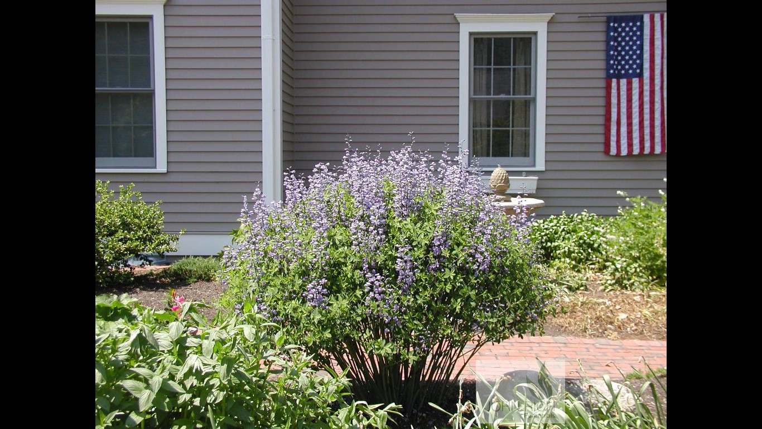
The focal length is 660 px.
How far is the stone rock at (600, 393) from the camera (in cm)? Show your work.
Endpoints: (565, 389), (634, 397)
Actual size: about 39.4 cm
Size in pixels = sqrt((634 - 565)^2 + (397 - 389)^2) = 69 px
Depth = focal length * actual size / size in pixels = 660 * 39.4 / 69 = 376.9 cm
